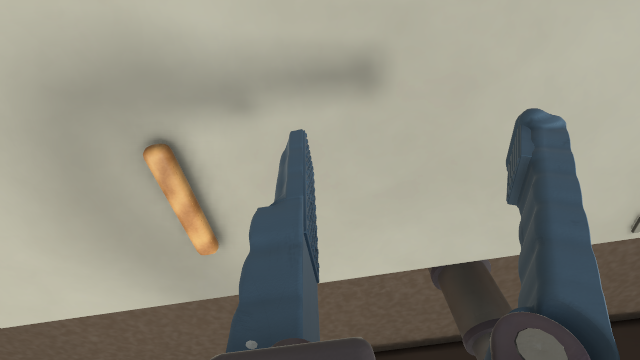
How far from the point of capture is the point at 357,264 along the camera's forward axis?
417 mm

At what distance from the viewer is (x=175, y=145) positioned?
0.302 m

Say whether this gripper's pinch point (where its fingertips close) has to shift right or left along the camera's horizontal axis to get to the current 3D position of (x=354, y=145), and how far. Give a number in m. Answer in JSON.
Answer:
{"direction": "right", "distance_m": 0.041}

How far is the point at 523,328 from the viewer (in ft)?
0.273

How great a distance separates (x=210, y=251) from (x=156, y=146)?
0.459ft

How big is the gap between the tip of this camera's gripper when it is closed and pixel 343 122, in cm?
10.5

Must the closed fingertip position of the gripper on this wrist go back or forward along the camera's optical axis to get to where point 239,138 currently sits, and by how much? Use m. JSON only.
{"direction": "forward", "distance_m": 0.098}

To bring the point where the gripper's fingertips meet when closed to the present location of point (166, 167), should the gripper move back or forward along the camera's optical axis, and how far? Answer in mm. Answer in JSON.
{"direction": "forward", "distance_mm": 91}

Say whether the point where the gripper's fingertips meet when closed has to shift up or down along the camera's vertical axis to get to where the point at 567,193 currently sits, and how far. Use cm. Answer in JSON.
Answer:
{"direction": "down", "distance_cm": 2.4}

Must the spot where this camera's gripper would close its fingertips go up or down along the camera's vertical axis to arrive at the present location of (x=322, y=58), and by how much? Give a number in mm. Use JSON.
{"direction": "up", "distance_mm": 86}

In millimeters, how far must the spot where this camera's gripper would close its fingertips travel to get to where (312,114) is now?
98

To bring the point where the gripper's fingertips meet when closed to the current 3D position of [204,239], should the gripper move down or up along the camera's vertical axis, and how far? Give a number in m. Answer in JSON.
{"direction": "down", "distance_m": 0.087}

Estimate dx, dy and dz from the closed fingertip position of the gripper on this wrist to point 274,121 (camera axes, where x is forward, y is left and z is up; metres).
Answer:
(0.090, 0.037, 0.038)

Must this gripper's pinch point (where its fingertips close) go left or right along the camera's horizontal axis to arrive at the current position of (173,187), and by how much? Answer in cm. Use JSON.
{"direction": "left", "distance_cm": 14.1}

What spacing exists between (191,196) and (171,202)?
0.020 metres

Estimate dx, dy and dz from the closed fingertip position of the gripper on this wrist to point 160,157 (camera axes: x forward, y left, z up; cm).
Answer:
(8.5, 14.4, 0.3)

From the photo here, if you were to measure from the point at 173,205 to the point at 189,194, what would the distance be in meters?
0.020

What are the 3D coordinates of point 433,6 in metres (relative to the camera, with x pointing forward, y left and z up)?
(0.243, -0.090, 0.138)

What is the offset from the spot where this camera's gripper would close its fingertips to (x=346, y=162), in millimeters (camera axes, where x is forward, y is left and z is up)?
(120, -34, 0)

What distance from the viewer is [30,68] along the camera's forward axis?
10.07 inches
